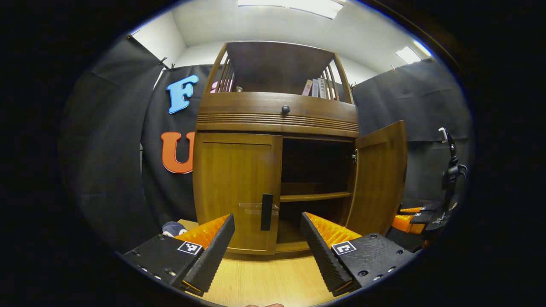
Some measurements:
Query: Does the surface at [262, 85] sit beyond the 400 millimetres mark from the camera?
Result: yes
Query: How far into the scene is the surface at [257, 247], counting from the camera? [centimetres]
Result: 41.5 centimetres
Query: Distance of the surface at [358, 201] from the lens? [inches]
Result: 14.6 inches
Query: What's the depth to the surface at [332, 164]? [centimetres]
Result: 58.5 centimetres
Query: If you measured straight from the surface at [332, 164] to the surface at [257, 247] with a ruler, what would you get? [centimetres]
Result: 52.4 centimetres
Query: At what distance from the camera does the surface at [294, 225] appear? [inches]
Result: 25.1 inches
